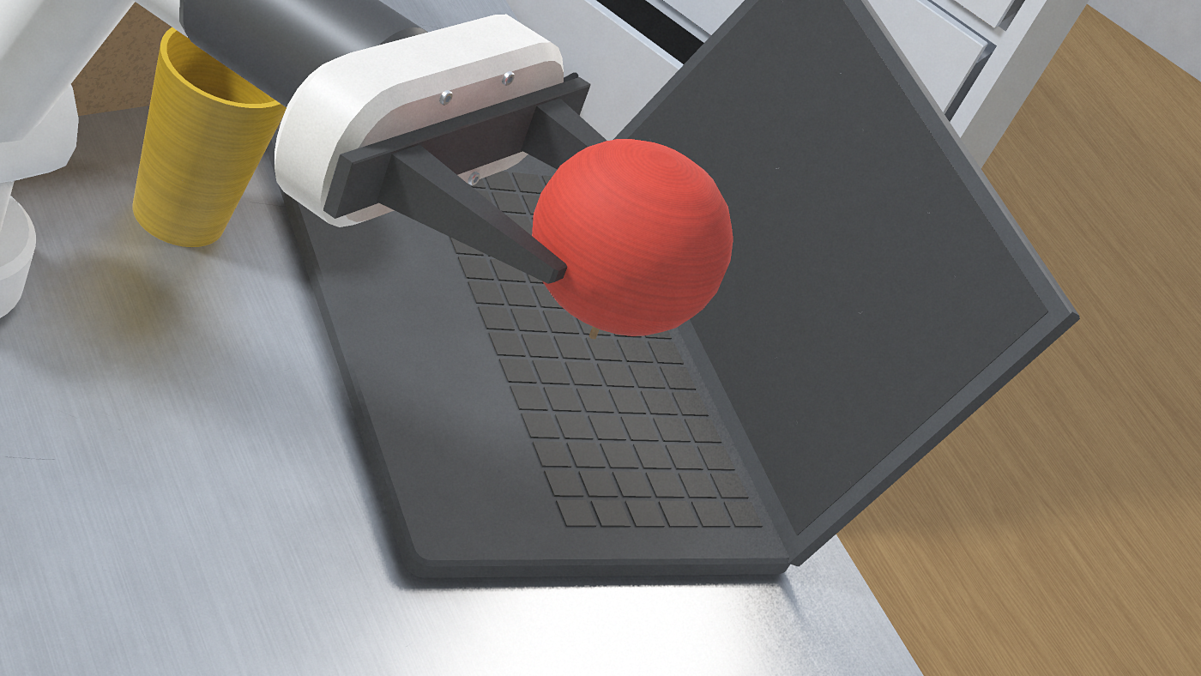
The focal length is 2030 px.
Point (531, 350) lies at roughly 104.5 centimetres from the camera.
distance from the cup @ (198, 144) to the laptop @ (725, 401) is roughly 30.2 centimetres
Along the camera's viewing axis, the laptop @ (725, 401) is 106.8 centimetres out.
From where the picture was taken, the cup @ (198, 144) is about 97.0 centimetres away.
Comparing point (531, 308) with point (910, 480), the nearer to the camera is point (531, 308).
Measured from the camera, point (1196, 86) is 355.4 centimetres away.
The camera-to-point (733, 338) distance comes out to 107.6 centimetres.
